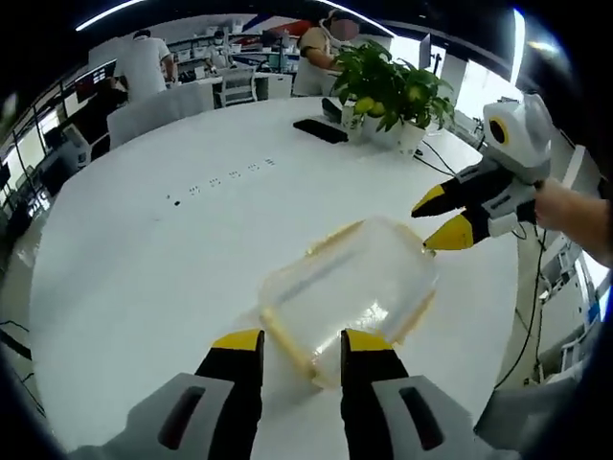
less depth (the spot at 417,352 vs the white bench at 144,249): spot at 417,352
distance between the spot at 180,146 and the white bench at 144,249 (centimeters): 36.4
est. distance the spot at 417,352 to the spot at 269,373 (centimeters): 17.2
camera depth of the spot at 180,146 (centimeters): 45.0
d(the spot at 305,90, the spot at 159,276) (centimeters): 140.8
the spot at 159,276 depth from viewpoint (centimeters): 21.4
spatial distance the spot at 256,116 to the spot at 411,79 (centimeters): 53.1
